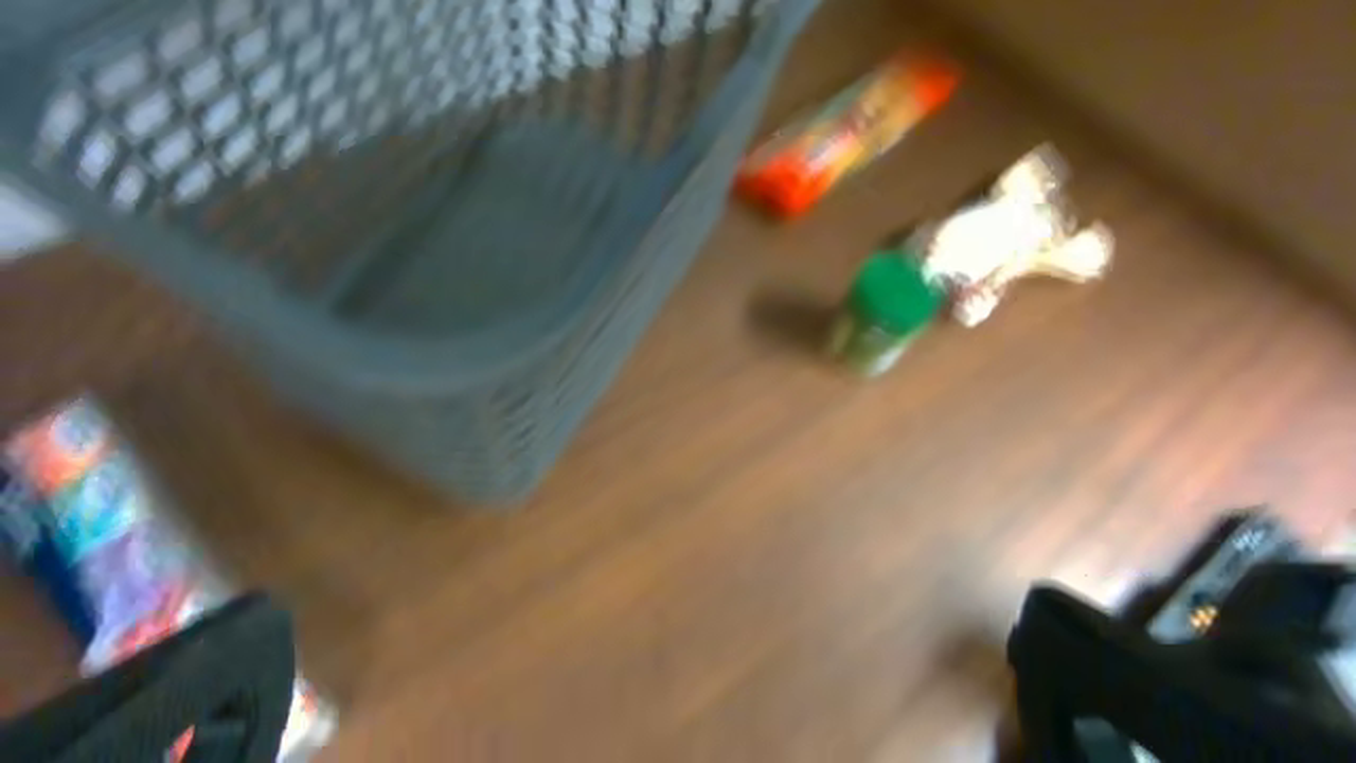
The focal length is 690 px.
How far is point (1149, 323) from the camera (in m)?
0.665
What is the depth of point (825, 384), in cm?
58.1
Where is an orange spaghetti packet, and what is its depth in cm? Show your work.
Location: (835, 138)
Edge pixels: (827, 105), (869, 161)
Size in the image = sqrt((869 - 827)**2 + (161 - 105)**2) = 70 px
Actual size ~ 7.3 cm
Distance from the camera = focal length * actual size / size in the image = 690 * 7.3 / 70 = 72.0 cm
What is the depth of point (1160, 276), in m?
0.699
